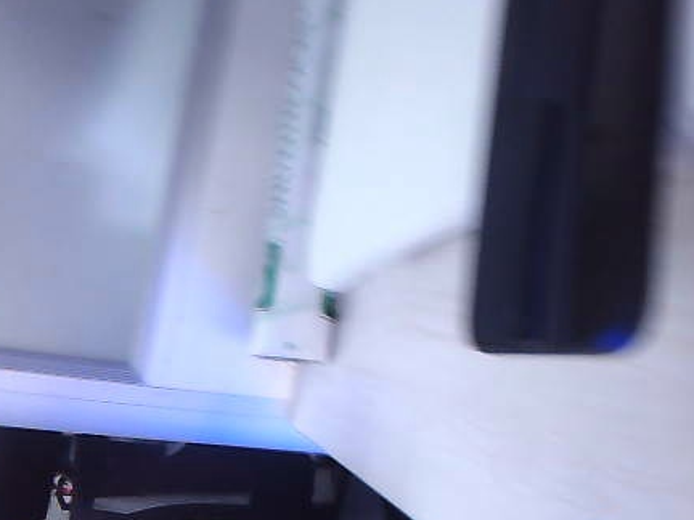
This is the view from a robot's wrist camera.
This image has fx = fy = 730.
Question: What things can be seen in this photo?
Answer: A dark rounded-corner object, a plain white sheet-like item, a pale strip with green markings, a light surface, a grey panel with a pale frame, and a dark area along the bottom.

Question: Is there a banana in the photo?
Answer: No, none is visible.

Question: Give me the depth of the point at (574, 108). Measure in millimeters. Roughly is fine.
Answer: Roughly 192 mm from the viewpoint.

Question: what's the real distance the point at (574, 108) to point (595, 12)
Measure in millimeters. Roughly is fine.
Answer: approx 25 mm

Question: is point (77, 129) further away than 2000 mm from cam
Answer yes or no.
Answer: no

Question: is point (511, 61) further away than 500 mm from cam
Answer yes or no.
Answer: no

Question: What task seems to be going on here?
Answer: Unclear; the camera seems to be moving over a desk or table.

